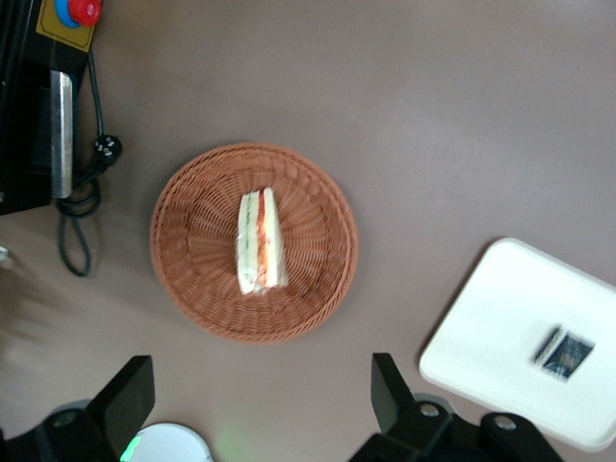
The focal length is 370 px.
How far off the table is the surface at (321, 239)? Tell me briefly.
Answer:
It's 1.8 cm up.
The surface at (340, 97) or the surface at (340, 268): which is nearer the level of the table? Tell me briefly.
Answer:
The surface at (340, 97) is lower.
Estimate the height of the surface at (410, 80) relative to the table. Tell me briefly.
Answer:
It's 0.0 cm up.
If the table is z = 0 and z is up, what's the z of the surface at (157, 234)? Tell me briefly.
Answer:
It's 5.5 cm up.
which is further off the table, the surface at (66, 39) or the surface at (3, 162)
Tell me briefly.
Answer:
It's the surface at (3, 162).
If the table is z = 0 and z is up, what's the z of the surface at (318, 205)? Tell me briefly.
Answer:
Its height is 1.8 cm.
